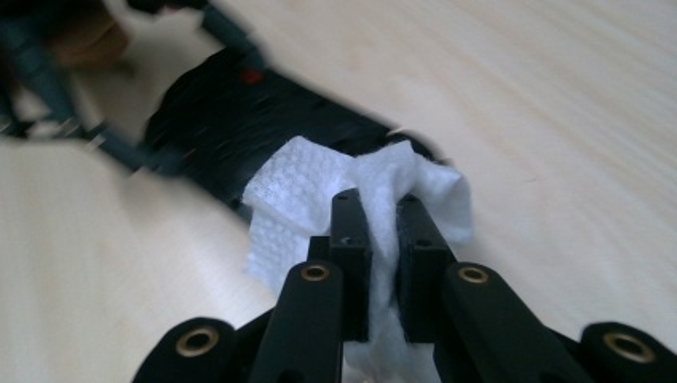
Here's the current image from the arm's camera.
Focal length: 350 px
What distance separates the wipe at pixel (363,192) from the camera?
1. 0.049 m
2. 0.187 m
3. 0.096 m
3. 0.096 m

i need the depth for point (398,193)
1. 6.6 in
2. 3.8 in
2. 3.8 in

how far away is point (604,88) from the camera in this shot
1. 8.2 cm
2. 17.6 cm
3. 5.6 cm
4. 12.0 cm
2. 17.6 cm

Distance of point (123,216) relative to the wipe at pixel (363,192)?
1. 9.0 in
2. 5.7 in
2. 5.7 in

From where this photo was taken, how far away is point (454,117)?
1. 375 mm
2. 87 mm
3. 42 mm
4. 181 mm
4. 181 mm

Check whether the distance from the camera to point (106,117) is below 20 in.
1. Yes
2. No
1. Yes

